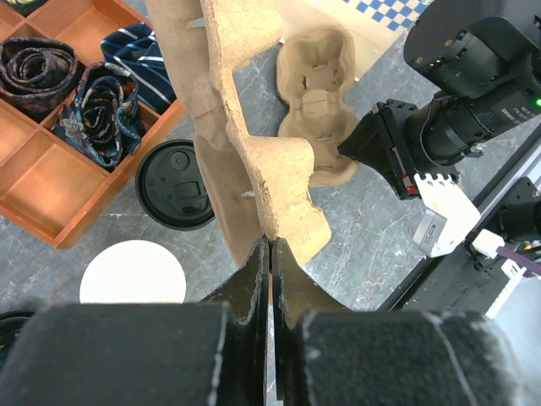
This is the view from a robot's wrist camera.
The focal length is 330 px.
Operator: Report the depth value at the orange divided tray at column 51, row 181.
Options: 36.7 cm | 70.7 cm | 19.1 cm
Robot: 36.7 cm
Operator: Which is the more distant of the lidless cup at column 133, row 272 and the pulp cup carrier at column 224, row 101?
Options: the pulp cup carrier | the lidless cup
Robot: the lidless cup
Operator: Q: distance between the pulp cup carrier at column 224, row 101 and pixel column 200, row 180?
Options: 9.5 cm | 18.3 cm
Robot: 18.3 cm
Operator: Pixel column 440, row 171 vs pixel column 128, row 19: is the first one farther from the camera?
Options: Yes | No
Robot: No
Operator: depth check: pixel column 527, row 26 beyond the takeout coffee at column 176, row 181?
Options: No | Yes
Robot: No
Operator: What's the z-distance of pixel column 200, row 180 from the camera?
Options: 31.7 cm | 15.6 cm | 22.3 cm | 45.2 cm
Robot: 31.7 cm
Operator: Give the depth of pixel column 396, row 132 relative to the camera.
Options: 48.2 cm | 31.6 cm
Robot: 31.6 cm
